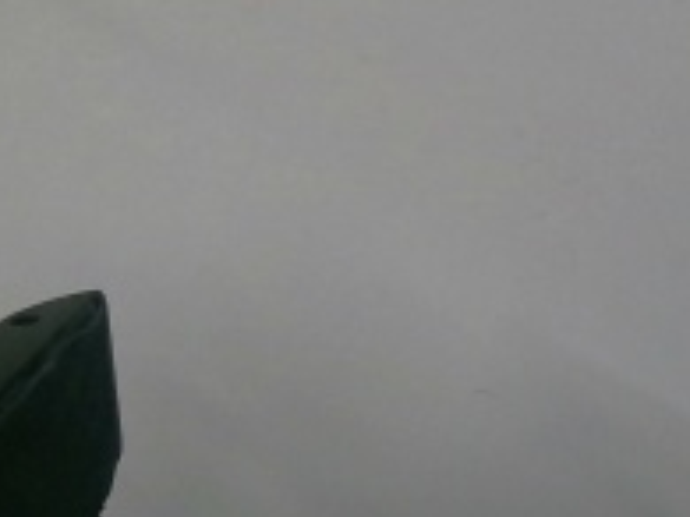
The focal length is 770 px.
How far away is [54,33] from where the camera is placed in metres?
0.198

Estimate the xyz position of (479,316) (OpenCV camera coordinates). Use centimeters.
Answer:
(2.8, 1.2, 15.8)

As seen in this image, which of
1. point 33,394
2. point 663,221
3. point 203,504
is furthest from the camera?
point 663,221

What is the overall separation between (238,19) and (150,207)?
0.069 meters

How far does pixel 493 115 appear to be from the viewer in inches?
7.73

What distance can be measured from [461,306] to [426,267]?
1.2cm

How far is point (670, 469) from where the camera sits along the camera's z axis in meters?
0.141

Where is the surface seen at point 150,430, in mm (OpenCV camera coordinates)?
(-34, 30, 137)

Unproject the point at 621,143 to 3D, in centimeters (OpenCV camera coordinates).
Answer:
(7.1, -2.9, 19.5)

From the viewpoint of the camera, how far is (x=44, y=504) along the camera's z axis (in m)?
0.075

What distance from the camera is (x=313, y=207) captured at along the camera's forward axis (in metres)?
0.172

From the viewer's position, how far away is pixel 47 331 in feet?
0.268

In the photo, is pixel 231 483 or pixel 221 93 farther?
pixel 221 93

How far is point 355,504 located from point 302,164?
0.081 m

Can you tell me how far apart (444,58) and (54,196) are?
10.6 centimetres

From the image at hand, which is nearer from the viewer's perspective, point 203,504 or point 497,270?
point 203,504

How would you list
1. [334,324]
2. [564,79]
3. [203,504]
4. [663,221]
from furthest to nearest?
[564,79], [663,221], [334,324], [203,504]

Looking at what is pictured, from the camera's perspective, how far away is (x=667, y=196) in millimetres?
185

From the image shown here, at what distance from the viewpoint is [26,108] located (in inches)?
7.14

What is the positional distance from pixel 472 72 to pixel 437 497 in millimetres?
118

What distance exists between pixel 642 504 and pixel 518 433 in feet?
0.082

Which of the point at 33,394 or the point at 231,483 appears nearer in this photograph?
the point at 33,394

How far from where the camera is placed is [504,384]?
0.489ft
